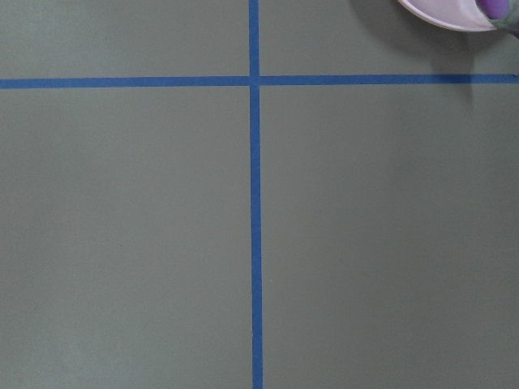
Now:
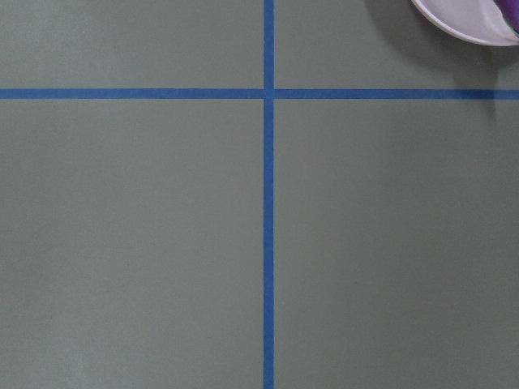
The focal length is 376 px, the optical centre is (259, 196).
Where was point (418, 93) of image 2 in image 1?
[398, 79]
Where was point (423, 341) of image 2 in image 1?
[407, 317]
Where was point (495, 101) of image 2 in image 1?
[473, 85]
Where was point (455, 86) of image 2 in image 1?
[433, 71]
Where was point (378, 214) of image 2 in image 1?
[361, 195]
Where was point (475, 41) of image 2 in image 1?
[450, 27]
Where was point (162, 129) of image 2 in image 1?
[152, 116]
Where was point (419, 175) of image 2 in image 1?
[400, 157]
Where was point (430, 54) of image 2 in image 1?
[408, 41]
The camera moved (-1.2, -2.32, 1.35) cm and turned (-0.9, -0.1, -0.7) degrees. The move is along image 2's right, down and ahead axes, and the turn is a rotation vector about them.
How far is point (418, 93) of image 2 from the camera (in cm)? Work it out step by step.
In image 1: (398, 79)
Lens distortion: small
With the camera's turn undone = (398, 79) rotated by (0.9, 0.1, 0.7) degrees = (401, 74)
Disparity in y = 74 − 93 = -19 px
Pixels from centre = 74 − 196 = -122 px
Depth = (focal length × move down − pixels from centre × move ahead) / disparity = (376 × (-2.32) − (-122) × 1.35) / (-19) = (-872.32 − (-164.7)) / (-19) = -707.62 / (-19) = 37.2 cm
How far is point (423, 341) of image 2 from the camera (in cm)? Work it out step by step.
In image 1: (407, 317)
Lens distortion: small
With the camera's turn undone = (407, 317) rotated by (0.9, 0.1, 0.7) degrees = (406, 312)
Disparity in y = 312 − 341 = -29 px
Pixels from centre = 312 − 196 = 116 px
Depth = (focal length × move down − pixels from centre × move ahead) / disparity = (376 × (-2.32) − 116 × 1.35) / (-29) = (-872.32 − 156.6) / (-29) = -1028.92 / (-29) = 35.5 cm
